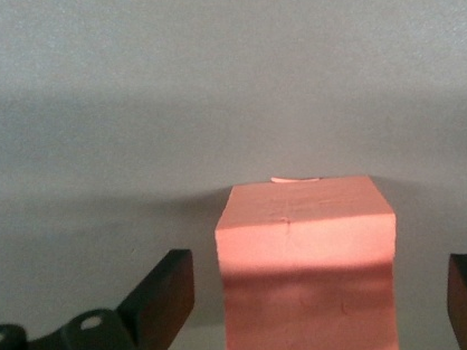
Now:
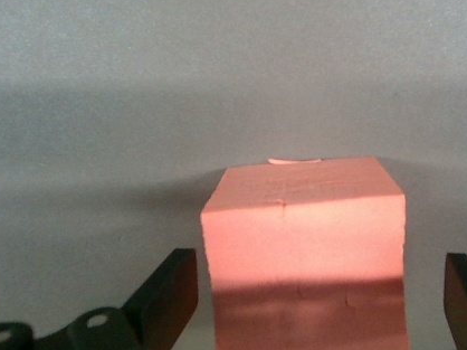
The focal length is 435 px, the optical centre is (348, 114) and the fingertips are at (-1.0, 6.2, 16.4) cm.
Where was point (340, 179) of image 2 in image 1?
[337, 198]
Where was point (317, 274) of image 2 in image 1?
[317, 284]
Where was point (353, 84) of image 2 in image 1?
[349, 107]
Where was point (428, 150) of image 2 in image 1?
[418, 169]
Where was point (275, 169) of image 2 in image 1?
[278, 187]
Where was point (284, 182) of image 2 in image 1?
[287, 201]
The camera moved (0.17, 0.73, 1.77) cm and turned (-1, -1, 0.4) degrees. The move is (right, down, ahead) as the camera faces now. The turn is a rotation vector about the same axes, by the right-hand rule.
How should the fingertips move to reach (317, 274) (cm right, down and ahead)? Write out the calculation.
Match in image 1: (317, 284)
Lens distortion: small
Without the rotation = (317, 284) rotated by (1, 1, -0.4) degrees = (326, 275)
Disparity in x = 326 − 317 = 9 px, too small to triangulate
Depth by eye ≈ 12.7 cm
Right of the camera = (x − centre x) × depth ÷ focal length = (317 − 348) × 12.7 ÷ 435 = -0.9 cm
Down from the camera = (y − centre y) × depth ÷ focal length = (274 − 114) × 12.7 ÷ 435 = 4.7 cm
Offset = (right, down, depth) − fingertips = (-0.9, 4.7, 12.7) − (-1.0, 6.2, 16.4) = (0.1, -1.5, -3.7) cm
Is that point where the fingertips would close? no
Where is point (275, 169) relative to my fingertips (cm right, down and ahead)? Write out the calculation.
Match in image 1: (278, 187)
Lens distortion: small
Without the rotation = (278, 187) rotated by (1, 1, -0.4) degrees = (286, 179)
Disparity in x = 286 − 275 = 11 px
Pixels from centre = 286 − 348 = -62 px
Depth = (focal length × move right − pixels from centre × move ahead) ÷ disparity = (435 × 0.17 − (-62) × 1.77) ÷ 11 = (73.95 − (-109.74)) ÷ 11 = 183.69 ÷ 11 = 16.7 cm
Right of the camera = (x − centre x) × depth ÷ focal length = (275 − 348) × 16.7 ÷ 435 = -2.8 cm
Down from the camera = (y − centre y) × depth ÷ focal length = (169 − 114) × 16.7 ÷ 435 = 2.1 cm
Offset = (right, down, depth) − fingertips = (-2.8, 2.1, 16.7) − (-1.0, 6.2, 16.4) = (-1.8, -4.1, 0.3) cm
Is that point where the fingertips would close? no
